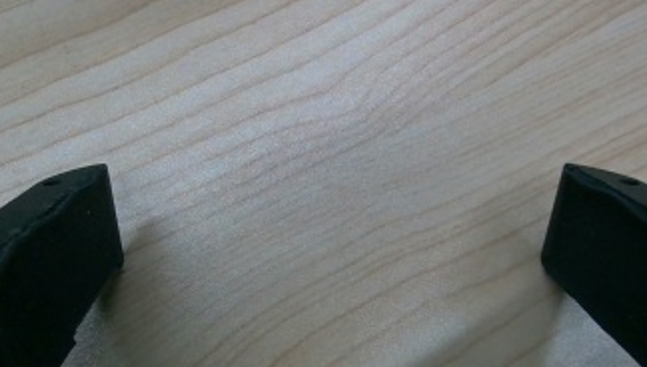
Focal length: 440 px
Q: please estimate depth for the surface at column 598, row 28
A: 0.129 m
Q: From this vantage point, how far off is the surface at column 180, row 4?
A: 0.124 m
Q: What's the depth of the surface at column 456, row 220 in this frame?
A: 0.103 m
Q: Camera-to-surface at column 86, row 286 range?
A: 0.073 m
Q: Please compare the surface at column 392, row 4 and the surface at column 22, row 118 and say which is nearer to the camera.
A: The surface at column 22, row 118
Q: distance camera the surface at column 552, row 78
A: 0.121 m
